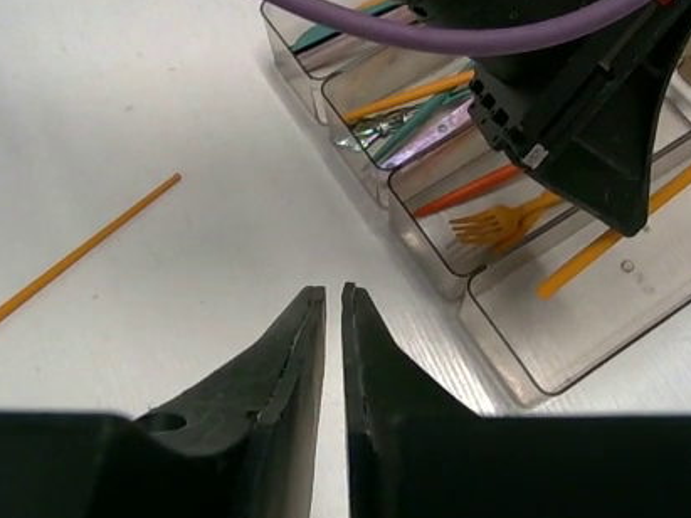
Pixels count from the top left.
Out of point 459,394 and point 118,170, closest to the camera is point 459,394.
The camera is separated from point 32,369 by 42.5cm.
Going straight from point 27,365 to point 91,199 covers 11.9cm.
Looking through the camera, point 91,199 is about 46.4cm away.
Point 81,232 has a depth from the camera of 45.5cm.
The real-world distance between point 459,394 and point 81,232 is approximately 41.8cm.
The camera is separated from point 27,365 by 42.6cm.
